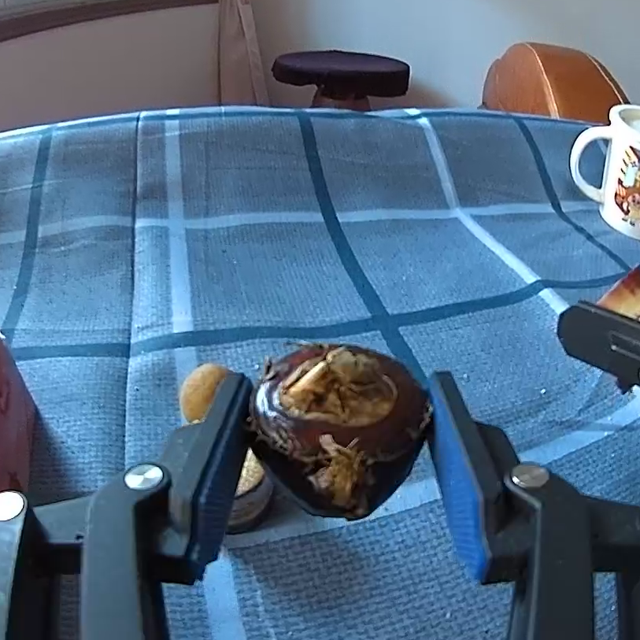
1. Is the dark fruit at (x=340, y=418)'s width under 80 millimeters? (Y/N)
Y
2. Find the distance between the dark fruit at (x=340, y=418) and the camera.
approx. 9.8 centimeters
